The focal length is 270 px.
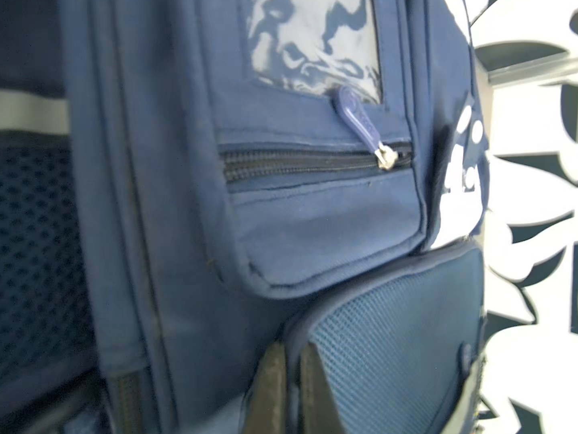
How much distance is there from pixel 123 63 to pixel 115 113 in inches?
0.41

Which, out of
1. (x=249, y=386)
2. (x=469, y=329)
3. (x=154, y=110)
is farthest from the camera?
(x=469, y=329)

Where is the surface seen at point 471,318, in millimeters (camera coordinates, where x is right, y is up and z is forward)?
(152, -79, 229)

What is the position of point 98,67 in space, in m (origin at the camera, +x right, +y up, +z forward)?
(-0.041, 0.030, 0.057)

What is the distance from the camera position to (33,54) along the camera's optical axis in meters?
0.059

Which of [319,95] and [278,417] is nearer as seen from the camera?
[278,417]

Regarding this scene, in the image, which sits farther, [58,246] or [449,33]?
[449,33]

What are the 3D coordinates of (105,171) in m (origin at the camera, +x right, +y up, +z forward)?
(-0.041, 0.010, 0.059)

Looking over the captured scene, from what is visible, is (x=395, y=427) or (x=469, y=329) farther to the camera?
(x=469, y=329)

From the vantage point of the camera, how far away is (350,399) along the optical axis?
0.112 meters

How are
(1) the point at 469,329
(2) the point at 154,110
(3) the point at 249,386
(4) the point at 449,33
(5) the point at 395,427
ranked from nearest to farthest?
(2) the point at 154,110
(3) the point at 249,386
(5) the point at 395,427
(4) the point at 449,33
(1) the point at 469,329

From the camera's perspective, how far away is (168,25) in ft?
0.204

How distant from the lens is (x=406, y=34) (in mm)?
148

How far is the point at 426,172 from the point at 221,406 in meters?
0.153

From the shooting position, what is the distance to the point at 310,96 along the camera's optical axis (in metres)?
0.096

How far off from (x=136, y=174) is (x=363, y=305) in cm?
9.3

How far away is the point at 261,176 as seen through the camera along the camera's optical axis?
0.258 feet

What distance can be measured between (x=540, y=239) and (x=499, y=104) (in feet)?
0.924

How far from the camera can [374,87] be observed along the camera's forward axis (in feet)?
0.422

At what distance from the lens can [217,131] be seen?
0.069 m

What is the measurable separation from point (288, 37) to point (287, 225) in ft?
0.195

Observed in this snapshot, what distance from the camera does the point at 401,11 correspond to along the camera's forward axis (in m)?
0.145

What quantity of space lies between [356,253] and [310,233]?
0.079 ft
